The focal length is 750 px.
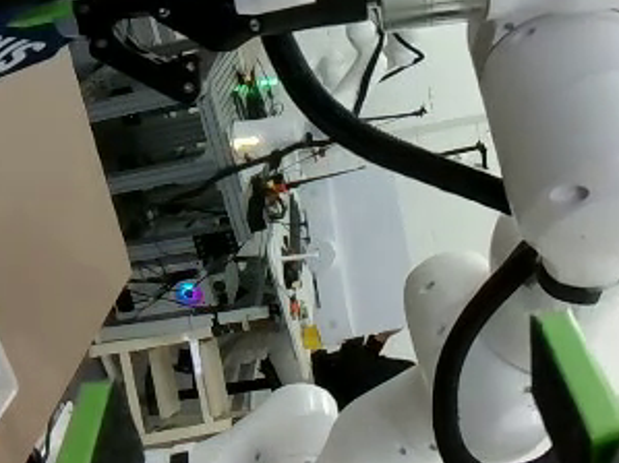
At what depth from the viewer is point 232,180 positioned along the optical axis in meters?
2.23

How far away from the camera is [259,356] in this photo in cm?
283.2

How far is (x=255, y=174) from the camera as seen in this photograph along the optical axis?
226.9cm

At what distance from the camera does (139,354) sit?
272.4cm

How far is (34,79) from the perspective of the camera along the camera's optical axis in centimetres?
75.8

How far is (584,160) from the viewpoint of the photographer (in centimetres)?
32.8

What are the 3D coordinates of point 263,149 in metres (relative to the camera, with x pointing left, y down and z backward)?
(0.137, -0.246, -2.253)

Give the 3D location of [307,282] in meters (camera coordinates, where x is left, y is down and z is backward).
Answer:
(0.006, 0.162, -2.373)

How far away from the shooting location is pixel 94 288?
32.88 inches

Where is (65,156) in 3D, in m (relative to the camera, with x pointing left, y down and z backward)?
(0.275, -0.082, -0.811)

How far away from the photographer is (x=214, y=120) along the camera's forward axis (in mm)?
2113

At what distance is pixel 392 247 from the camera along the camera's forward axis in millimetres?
2236
